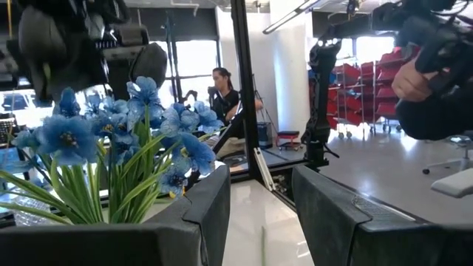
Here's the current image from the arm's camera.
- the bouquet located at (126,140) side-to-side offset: left 105 mm
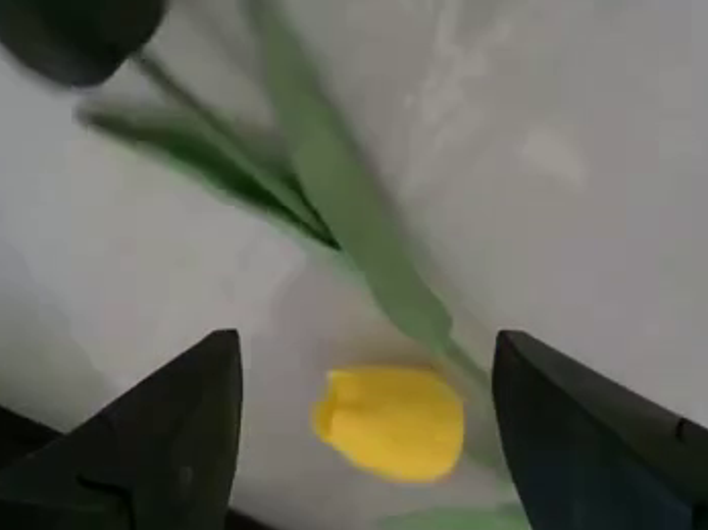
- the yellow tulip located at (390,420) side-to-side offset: right 15 mm
